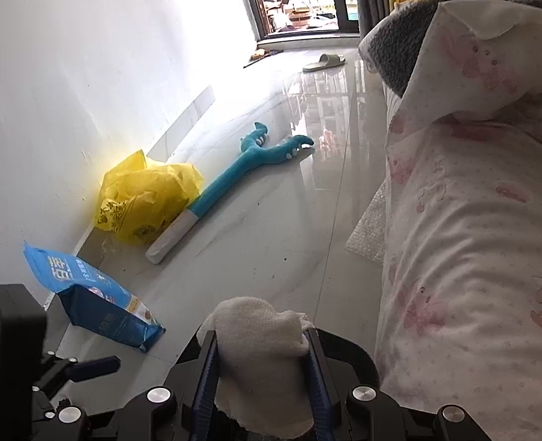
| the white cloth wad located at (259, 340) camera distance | 3.8 inches |
